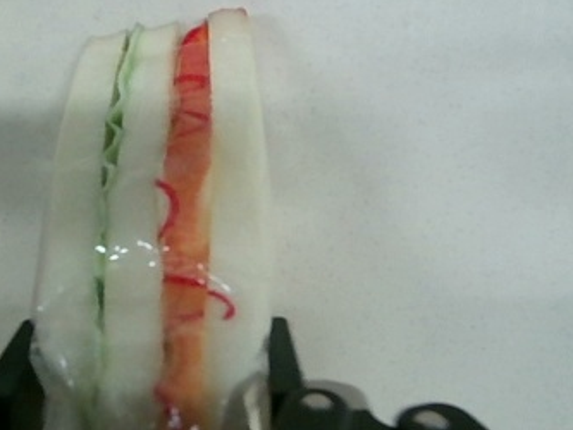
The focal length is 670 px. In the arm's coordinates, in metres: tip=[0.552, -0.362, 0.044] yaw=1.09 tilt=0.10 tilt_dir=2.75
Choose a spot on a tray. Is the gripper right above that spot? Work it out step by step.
Tray: pixel (518, 95)
Going straight down, the gripper lands at: (197, 349)
Gap right in the picture ≈ 0.093 m
Gap up in the picture ≈ 0.061 m
Picture right, in the arm's axes = (cos(yaw), sin(yaw)) = (cos(1.09), sin(1.09)) = (0.462, 0.887)
Picture up, in the arm's axes = (-sin(yaw), cos(yaw)) = (-0.887, 0.462)
Move = gap right · picture right + gap up · picture up = 0.093 · (0.462, 0.887) + 0.061 · (-0.887, 0.462) = (-0.011, 0.111) m
New position = tip + move = (0.552, -0.362) + (-0.011, 0.111) = (0.541, -0.251) m
Distance to move = √((-0.011)² + 0.111²) = 0.112 m
Lined up (within 0.02 m)? 0.112 ≥ 0.02, so no
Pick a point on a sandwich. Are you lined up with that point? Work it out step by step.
Sandwich: pixel (155, 282)
Going straight down, the gripper lands at: (197, 349)
Gap right in the picture ≈ -0.007 m
Gap up in the picture ≈ 0.024 m
Picture right, in the arm's axes = (cos(yaw), sin(yaw)) = (cos(1.09), sin(1.09)) = (0.462, 0.887)
Picture up, in the arm's axes = (-sin(yaw), cos(yaw)) = (-0.887, 0.462)
Move = gap right · picture right + gap up · picture up = -0.007 · (0.462, 0.887) + 0.024 · (-0.887, 0.462) = (-0.025, 0.005) m
New position = tip + move = (0.552, -0.362) + (-0.025, 0.005) = (0.527, -0.357) m
Distance to move = √((-0.025)² + 0.005²) = 0.025 m
Lined up (within 0.02 m)? 0.025 ≥ 0.02, so no
